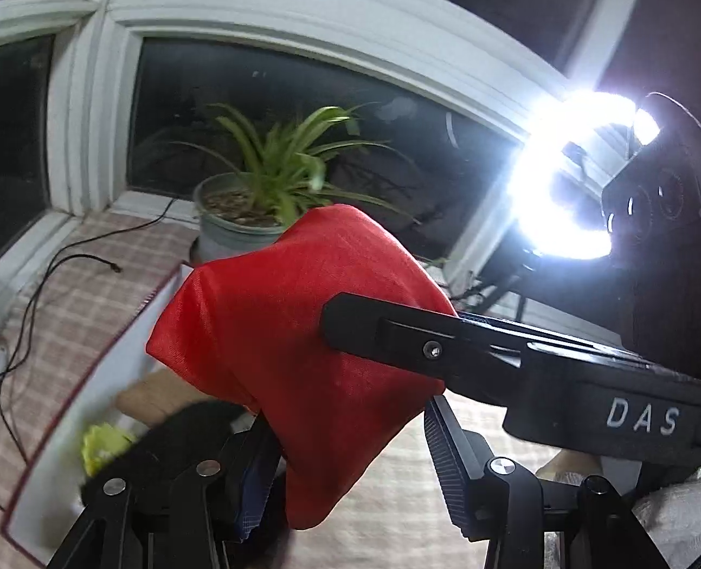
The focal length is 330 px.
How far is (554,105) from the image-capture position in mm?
381

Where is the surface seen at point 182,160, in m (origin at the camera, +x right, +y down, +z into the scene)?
(-0.283, -0.216, 0.491)

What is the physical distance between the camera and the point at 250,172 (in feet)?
1.289

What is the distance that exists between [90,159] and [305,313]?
54.1 centimetres

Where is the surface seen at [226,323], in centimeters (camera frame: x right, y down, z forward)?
(-4.3, 1.3, 10.9)

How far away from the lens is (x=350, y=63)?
38.9 cm

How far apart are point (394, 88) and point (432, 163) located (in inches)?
5.50

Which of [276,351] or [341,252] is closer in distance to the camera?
[276,351]

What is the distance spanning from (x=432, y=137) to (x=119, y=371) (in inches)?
20.08

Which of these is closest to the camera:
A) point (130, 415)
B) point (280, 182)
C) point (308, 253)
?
point (308, 253)

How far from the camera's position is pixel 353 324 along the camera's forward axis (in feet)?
0.336

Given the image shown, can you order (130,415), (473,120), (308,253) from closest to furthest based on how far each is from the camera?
1. (308,253)
2. (130,415)
3. (473,120)

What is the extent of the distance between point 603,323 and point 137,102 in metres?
1.229

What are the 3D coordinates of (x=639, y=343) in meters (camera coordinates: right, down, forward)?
(0.114, 0.020, 0.094)

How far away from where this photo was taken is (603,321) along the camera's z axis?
777 millimetres

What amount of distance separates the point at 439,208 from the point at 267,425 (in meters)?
0.531

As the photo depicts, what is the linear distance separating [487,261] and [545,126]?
0.303m

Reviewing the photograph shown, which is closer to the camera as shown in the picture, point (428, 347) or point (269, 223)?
point (428, 347)

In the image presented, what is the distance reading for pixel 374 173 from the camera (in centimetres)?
51.9

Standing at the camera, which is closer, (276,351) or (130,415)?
(276,351)

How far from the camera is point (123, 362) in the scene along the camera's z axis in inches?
9.49

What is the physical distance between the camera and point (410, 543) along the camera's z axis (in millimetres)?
255

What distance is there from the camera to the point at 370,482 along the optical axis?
0.300 m
